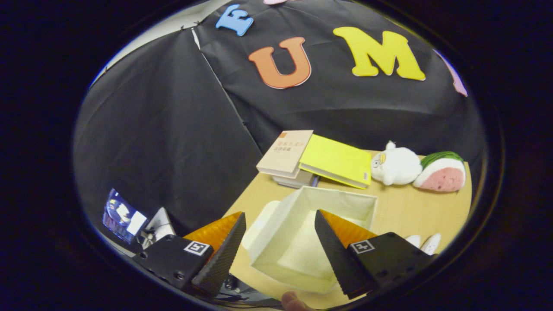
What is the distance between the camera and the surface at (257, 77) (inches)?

The distance from the camera to the surface at (257, 77) is 23.5 inches.

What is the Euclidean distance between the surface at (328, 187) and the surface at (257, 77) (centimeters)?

The surface at (328, 187) and the surface at (257, 77) are 68.0 centimeters apart.

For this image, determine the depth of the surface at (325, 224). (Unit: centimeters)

The surface at (325, 224) appears at a camera distance of 11.4 centimeters.

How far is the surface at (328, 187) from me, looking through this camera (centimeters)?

The surface at (328, 187) lies at roughly 47.7 centimeters from the camera.

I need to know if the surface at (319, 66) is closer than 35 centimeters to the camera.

no

